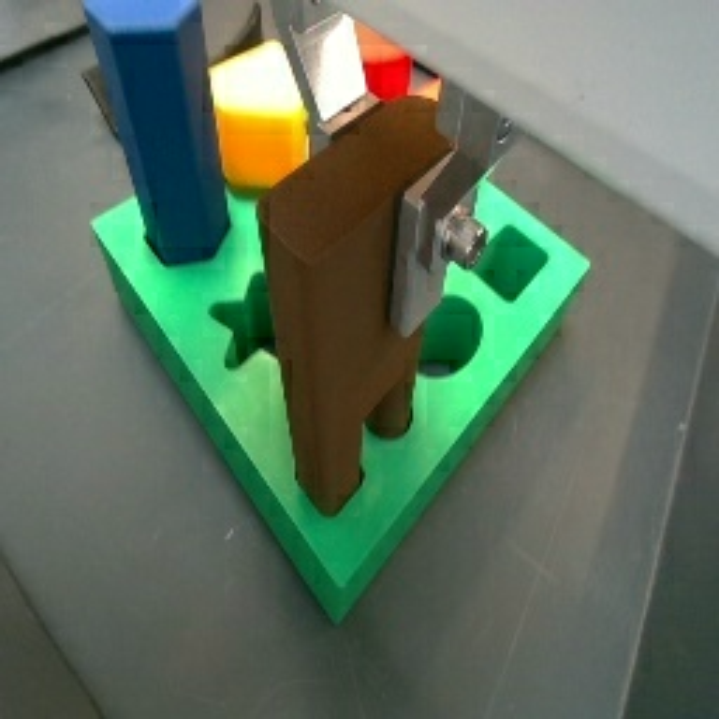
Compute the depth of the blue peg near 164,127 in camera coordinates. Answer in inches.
8.4 in.
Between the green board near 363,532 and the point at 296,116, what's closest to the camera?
The green board near 363,532.
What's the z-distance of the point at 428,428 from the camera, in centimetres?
22.3 cm.
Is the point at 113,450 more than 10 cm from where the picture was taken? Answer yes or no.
Yes.
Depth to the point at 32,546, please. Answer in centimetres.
23.0 cm.
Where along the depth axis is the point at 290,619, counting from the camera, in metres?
0.223 m.
